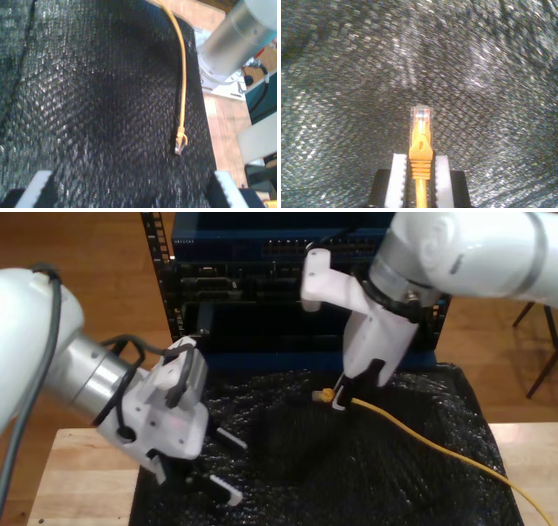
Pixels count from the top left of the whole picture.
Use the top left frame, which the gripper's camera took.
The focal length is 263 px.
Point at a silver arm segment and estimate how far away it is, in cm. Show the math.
Location: (234, 39)
Opposite edges: (224, 17), (255, 54)
Apparent size = sqrt((255 - 224)**2 + (54 - 17)**2) = 48 px
Actual size ~ 9.4 cm
Depth = focal length * actual size / apparent size = 263 * 9.4 / 48 = 51.5 cm
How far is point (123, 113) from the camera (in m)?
0.35
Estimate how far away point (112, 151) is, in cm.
32.2
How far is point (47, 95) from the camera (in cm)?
32.4
